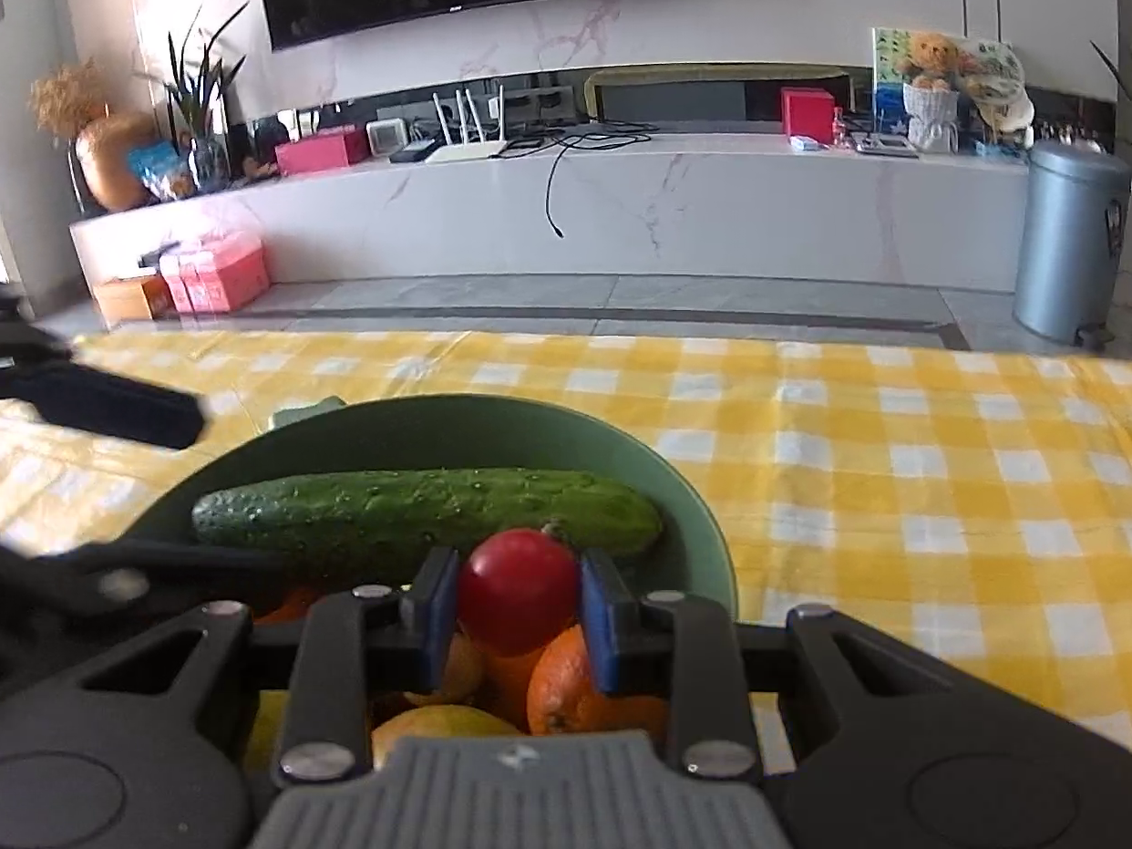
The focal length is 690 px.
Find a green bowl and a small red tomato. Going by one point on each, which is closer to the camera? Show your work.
Green bowl: at (462, 427), depth ≈ 25.6 cm
Small red tomato: at (522, 579), depth ≈ 12.4 cm
Comparison: 12.4 < 25.6
Closer: small red tomato
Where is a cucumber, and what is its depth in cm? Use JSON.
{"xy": [355, 526], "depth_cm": 20.7}
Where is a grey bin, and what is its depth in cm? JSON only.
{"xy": [1079, 192], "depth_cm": 97.1}
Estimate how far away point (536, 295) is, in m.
1.611
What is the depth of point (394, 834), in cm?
4.7
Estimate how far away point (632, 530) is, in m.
0.201
